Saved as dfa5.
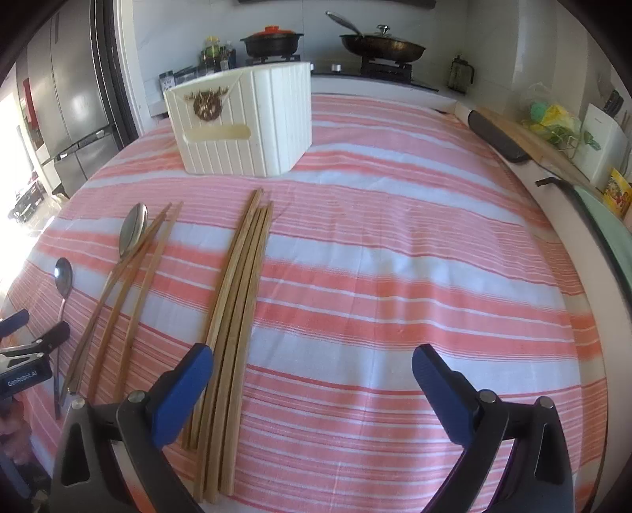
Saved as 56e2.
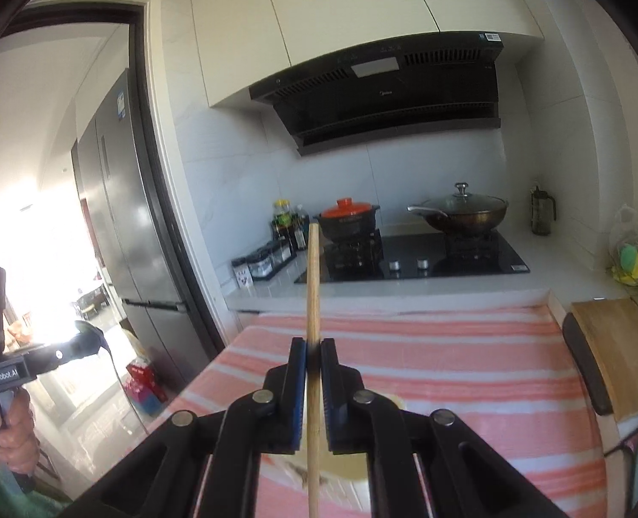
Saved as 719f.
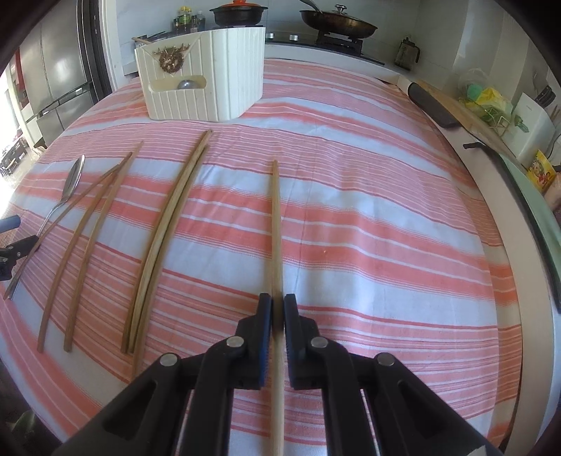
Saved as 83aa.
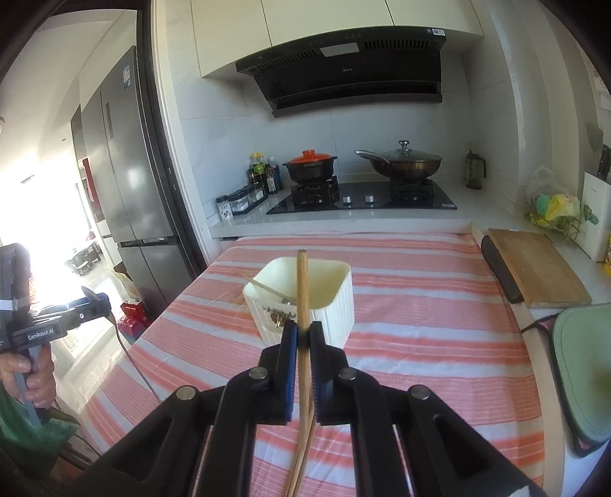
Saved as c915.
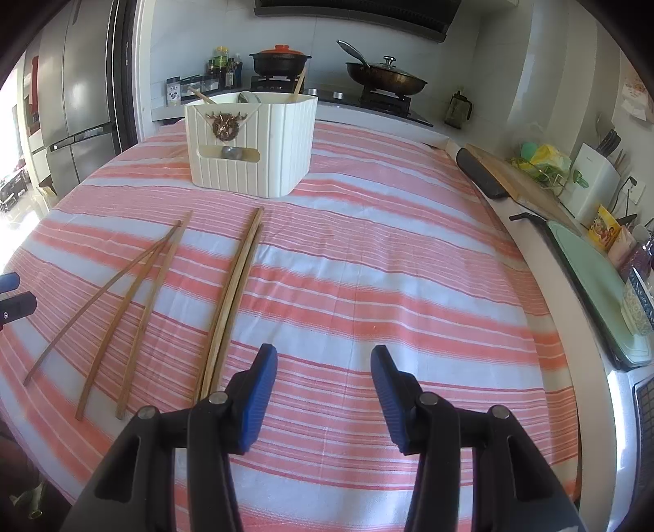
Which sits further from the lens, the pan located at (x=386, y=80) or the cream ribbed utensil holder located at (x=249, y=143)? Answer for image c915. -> The pan sits farther back.
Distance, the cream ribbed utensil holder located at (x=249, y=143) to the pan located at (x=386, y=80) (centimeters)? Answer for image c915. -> Estimated: 73.3 centimeters.
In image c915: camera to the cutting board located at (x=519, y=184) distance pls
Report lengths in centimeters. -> 35.8 centimeters or so.
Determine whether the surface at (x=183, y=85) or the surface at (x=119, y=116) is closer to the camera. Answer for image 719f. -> The nearer one is the surface at (x=183, y=85).
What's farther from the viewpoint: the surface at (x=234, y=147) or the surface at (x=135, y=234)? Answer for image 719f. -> The surface at (x=234, y=147) sits farther back.
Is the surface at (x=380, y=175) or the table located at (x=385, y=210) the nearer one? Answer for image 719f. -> The table located at (x=385, y=210), it seems.
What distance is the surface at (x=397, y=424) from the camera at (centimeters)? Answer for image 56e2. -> 6.2 centimeters, roughly.
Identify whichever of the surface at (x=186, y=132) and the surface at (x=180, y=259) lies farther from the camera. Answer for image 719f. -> That would be the surface at (x=186, y=132).
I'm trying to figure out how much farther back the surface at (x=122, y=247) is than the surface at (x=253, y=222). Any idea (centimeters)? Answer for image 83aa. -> It's 37.8 centimeters deeper.
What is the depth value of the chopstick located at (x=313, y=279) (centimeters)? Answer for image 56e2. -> Its depth is about 13.6 centimeters.
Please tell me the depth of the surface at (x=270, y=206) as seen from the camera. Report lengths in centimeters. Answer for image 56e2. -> Somewhere near 122.1 centimeters.
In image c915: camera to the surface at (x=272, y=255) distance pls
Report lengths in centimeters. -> It's 23.8 centimeters away.
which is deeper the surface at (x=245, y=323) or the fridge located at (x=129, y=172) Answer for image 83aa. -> The fridge located at (x=129, y=172), by depth.
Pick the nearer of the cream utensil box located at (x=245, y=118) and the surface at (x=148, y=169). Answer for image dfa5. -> The closer one is the cream utensil box located at (x=245, y=118).
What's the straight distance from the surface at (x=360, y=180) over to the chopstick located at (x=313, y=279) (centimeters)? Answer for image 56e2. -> 109.0 centimeters or so.
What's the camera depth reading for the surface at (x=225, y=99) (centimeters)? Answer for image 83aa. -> 96.8 centimeters or so.
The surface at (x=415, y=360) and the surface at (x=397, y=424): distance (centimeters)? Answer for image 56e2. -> The distance is about 48.4 centimeters.
